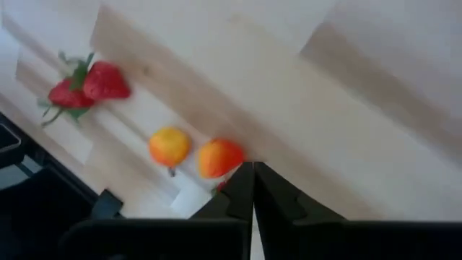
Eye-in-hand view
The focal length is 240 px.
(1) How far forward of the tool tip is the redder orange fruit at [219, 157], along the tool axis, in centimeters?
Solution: 5.5 centimeters
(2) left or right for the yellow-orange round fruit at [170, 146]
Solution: left
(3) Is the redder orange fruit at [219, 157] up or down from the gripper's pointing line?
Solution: down
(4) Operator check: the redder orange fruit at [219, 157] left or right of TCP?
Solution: left
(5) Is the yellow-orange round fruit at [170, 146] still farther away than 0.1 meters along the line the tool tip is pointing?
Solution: no
